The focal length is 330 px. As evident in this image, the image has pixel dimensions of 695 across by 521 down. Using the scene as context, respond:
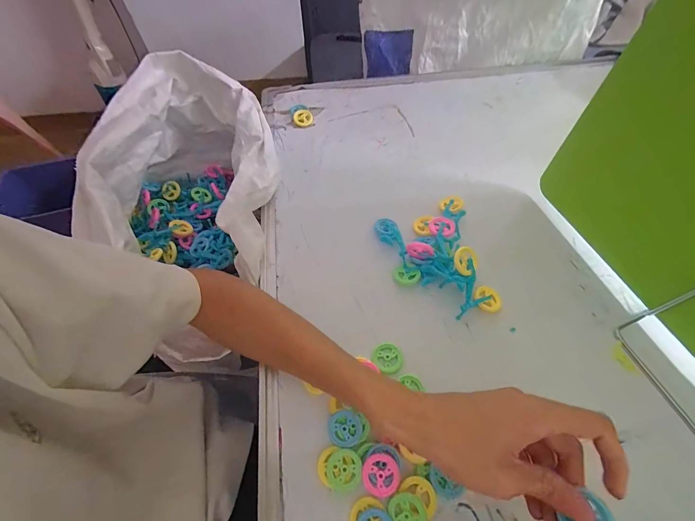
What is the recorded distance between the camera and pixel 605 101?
13.08 inches

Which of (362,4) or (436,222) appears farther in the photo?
(362,4)

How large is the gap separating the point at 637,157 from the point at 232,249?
49.8cm

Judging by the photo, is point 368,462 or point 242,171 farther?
point 242,171

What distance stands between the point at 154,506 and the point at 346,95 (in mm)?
590

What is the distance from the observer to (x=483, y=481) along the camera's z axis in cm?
19.7

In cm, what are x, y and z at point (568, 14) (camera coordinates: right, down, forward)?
(36.5, -40.6, 53.8)

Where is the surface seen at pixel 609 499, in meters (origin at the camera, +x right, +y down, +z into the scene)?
(0.216, 0.197, 0.268)

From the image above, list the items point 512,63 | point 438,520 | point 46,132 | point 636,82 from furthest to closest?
point 46,132 > point 512,63 > point 636,82 > point 438,520

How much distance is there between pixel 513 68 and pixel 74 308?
70.8 centimetres

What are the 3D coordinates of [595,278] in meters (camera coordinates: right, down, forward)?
(0.279, 0.020, 0.366)

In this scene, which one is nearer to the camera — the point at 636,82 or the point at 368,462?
the point at 368,462

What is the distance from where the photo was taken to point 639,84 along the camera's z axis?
0.320 metres

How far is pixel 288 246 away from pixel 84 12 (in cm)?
114.4

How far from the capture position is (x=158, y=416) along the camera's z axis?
334mm

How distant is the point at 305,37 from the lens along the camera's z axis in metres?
1.222

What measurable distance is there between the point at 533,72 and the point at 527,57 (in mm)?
31

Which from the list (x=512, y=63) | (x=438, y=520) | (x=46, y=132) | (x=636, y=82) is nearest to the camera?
(x=438, y=520)

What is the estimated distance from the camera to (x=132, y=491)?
0.968 ft

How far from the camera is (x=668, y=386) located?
304 millimetres

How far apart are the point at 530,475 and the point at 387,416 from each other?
0.302ft

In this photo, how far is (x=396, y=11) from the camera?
1.950ft

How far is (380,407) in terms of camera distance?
0.727ft
